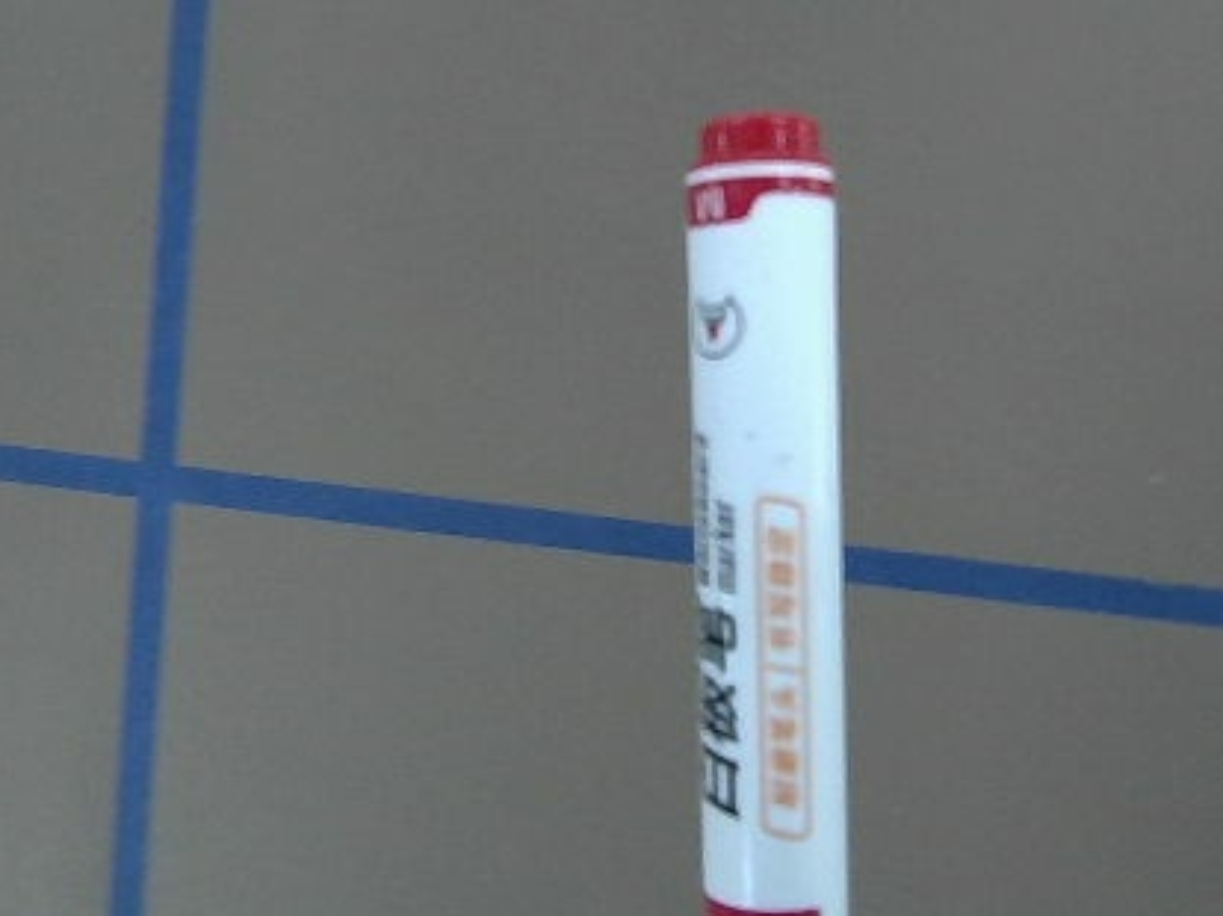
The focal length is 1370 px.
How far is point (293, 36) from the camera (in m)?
0.366
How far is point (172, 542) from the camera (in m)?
0.374
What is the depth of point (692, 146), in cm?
36.0
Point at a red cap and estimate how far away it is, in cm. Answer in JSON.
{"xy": [745, 134], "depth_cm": 12.3}
